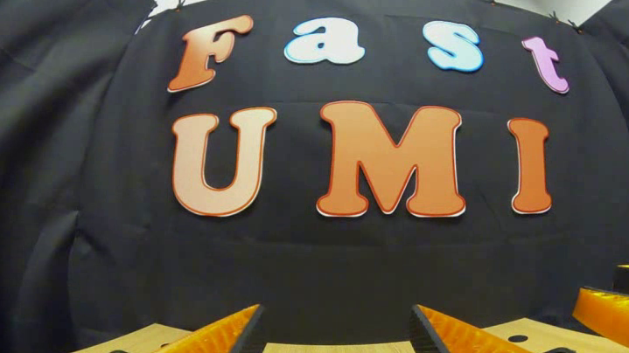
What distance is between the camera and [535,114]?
0.620 metres

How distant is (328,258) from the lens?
22.63 inches

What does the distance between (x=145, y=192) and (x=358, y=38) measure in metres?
0.774

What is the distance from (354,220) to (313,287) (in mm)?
191

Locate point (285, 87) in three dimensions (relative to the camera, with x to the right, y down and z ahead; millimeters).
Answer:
(-77, -263, 693)

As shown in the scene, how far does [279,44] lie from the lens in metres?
0.743

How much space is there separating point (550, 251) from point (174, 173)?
40.36 inches

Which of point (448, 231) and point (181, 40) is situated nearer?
point (448, 231)

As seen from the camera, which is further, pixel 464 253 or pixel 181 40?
pixel 181 40

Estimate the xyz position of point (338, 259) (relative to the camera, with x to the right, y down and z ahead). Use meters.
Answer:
(0.049, 0.203, 0.573)

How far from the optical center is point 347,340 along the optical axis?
526 millimetres

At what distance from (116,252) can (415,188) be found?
0.828 metres

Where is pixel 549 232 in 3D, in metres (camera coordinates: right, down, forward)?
(0.624, 0.164, 0.535)

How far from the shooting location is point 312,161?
0.637 m

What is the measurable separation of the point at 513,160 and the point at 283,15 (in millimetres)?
859

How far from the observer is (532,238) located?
539 mm

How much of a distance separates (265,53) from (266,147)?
339 millimetres

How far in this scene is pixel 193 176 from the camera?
2.111 ft

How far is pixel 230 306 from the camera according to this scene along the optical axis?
56.2 cm

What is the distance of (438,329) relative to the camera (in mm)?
103
